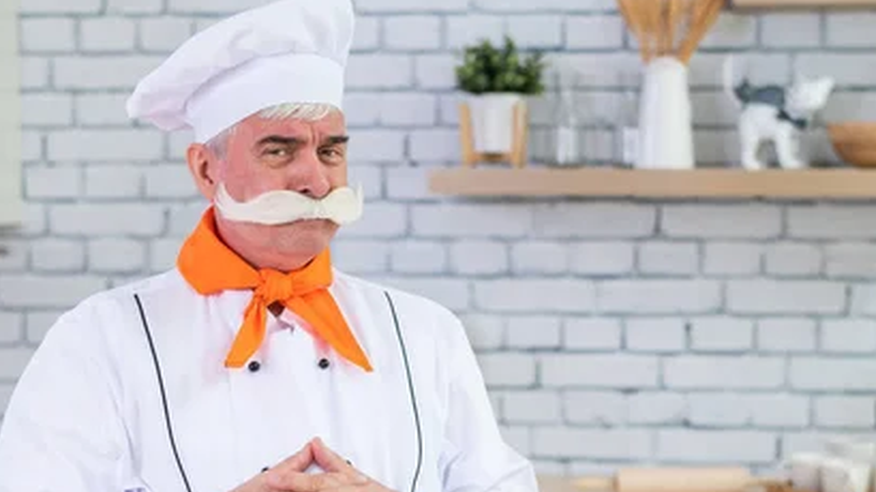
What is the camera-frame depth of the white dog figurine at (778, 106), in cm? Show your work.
Edges: (742, 63), (743, 168)
True size across the line of sight ~ 22.5 cm
Apparent size = sqrt((743 - 742)**2 + (168 - 63)**2) = 105 px
Focal length ~ 1770 px
Depth = focal length * true size / apparent size = 1770 * 22.5 / 105 = 379.3 cm
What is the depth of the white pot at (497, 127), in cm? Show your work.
Edges: (497, 93), (497, 154)
True size across the line of sight ~ 13.3 cm
Apparent size = 154 - 93 = 61 px
Depth = focal length * true size / apparent size = 1770 * 13.3 / 61 = 385.9 cm
